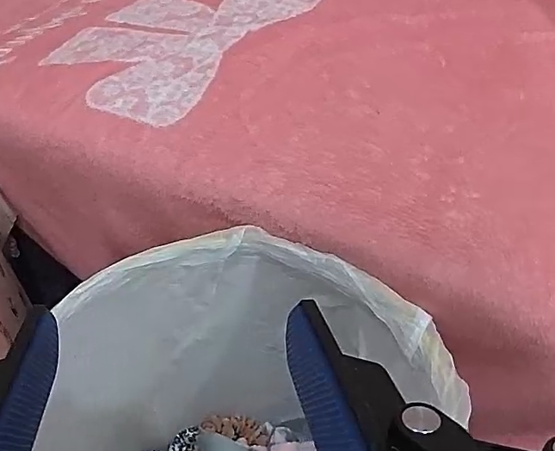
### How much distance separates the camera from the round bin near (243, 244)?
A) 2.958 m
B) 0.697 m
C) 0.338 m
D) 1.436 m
C

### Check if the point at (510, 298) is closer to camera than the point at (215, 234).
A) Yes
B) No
A

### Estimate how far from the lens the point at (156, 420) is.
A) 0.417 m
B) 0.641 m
A

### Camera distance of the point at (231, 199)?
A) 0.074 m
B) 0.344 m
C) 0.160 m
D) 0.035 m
B

